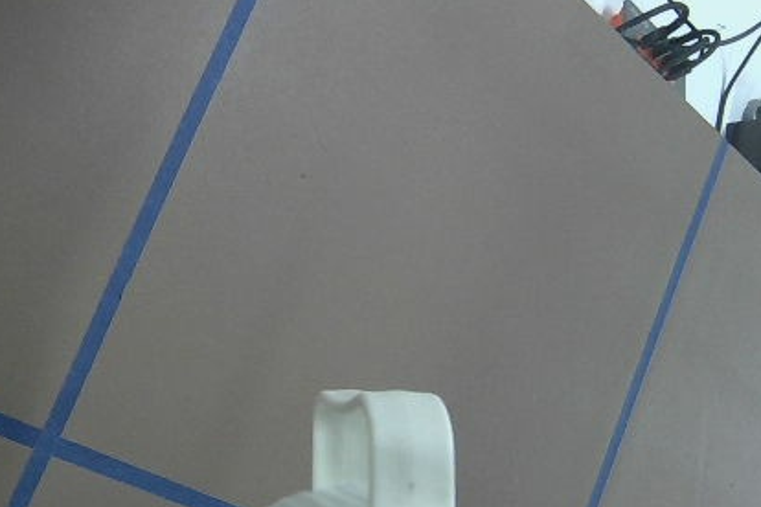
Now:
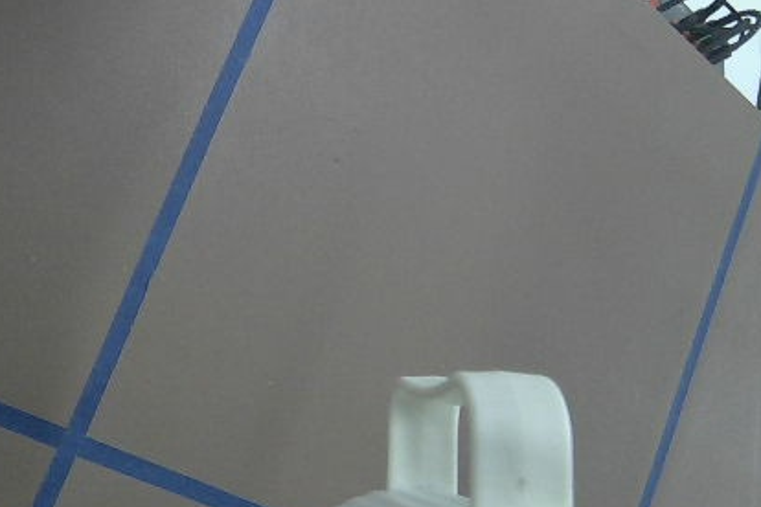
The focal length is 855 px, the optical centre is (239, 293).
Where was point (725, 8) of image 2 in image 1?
[686, 26]
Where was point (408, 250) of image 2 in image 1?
[371, 262]
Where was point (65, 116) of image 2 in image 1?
[44, 134]
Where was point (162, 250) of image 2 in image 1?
[135, 262]
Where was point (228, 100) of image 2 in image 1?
[201, 118]
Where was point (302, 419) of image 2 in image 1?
[266, 421]
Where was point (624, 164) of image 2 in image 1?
[580, 179]
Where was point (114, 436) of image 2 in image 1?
[88, 437]
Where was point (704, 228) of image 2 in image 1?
[657, 241]
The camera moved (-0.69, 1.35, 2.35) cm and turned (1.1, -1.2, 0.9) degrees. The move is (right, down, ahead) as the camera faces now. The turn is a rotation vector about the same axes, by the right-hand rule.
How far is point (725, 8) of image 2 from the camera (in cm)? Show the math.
Same point in image 1: (686, 26)
Lens distortion: small
With the camera's turn undone = (686, 26) rotated by (-1.1, 1.2, -0.9) degrees = (702, 34)
Shift in y = 34 - 8 = 26 px
Pixels from centre = 34 - 293 = -259 px
Depth = (focal length · move down - pixels from centre · move ahead) / shift = (855 · 1.35 - (-259) · 2.35) / 26 = (1154.25 - (-608.65)) / 26 = 1762.9 / 26 = 67.8 cm
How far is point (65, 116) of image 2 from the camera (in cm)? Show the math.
Same point in image 1: (44, 134)
Lens distortion: small
With the camera's turn undone = (44, 134) rotated by (-1.1, 1.2, -0.9) degrees = (61, 155)
Shift in y = 155 - 116 = 39 px
Pixels from centre = 155 - 293 = -138 px
Depth = (focal length · move down - pixels from centre · move ahead) / shift = (855 · 1.35 - (-138) · 2.35) / 39 = (1154.25 - (-324.3)) / 39 = 1478.55 / 39 = 37.9 cm
